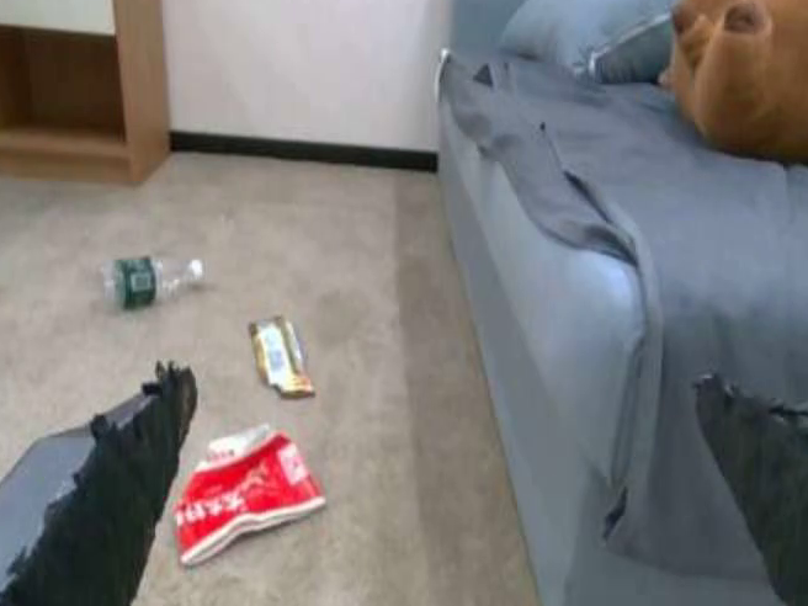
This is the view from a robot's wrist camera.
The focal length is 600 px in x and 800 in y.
### From the camera, how far is the snack packet near <246, 493>? Give it in centimetres. A rough figure will do.
The camera depth at the snack packet near <246, 493> is 68cm.

### Along whichever side is longest, how long is the snack packet near <246, 493>? Give it in centimetres. A rough figure will do.
In real life, the snack packet near <246, 493> is about 15cm long.

